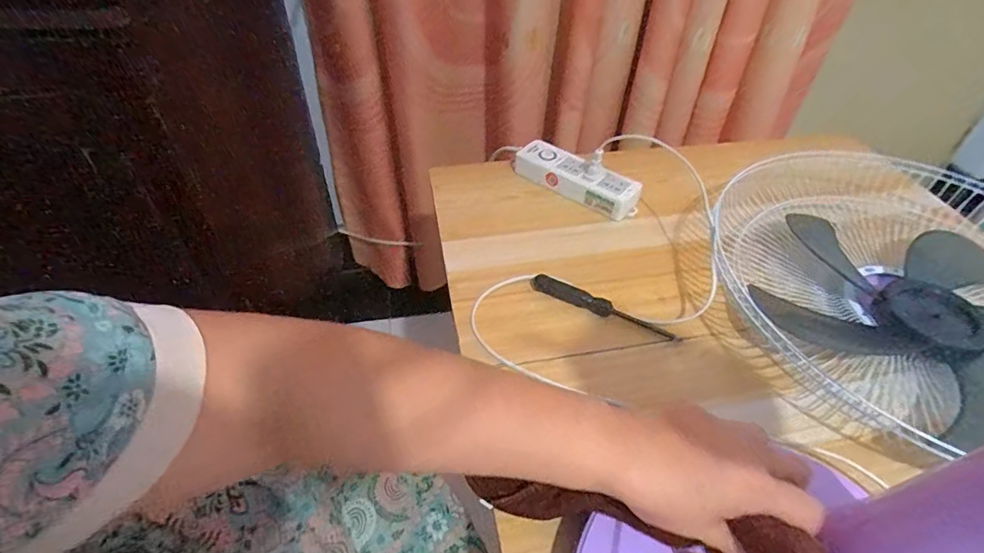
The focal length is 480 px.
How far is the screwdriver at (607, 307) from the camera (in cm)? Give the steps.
Edges: (530, 279), (680, 339)
Real size parallel to the image plane ~ 16.9 cm
Size in the image = sqrt((680 - 530)**2 + (339 - 279)**2) = 162 px
Depth = focal length * real size / size in the image = 480 * 16.9 / 162 = 50.1 cm
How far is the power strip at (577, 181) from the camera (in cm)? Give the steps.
Edges: (515, 151), (636, 206)
Real size parallel to the image plane ~ 17.6 cm
Size in the image = sqrt((636 - 515)**2 + (206 - 151)**2) = 133 px
Depth = focal length * real size / size in the image = 480 * 17.6 / 133 = 63.5 cm
